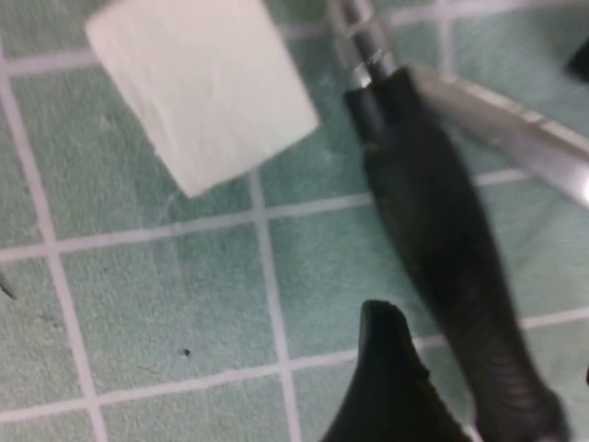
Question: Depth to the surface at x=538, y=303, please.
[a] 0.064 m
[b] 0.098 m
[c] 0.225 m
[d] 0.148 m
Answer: [d] 0.148 m

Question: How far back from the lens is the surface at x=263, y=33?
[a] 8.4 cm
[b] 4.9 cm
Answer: [a] 8.4 cm

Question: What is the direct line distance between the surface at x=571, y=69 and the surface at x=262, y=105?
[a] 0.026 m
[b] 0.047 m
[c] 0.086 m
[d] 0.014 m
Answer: [c] 0.086 m

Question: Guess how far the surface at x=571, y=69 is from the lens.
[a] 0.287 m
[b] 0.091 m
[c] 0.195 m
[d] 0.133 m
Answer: [d] 0.133 m

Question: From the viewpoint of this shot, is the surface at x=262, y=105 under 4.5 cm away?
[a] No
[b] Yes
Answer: [a] No

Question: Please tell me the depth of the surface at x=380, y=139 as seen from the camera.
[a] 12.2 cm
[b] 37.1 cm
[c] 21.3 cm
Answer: [a] 12.2 cm

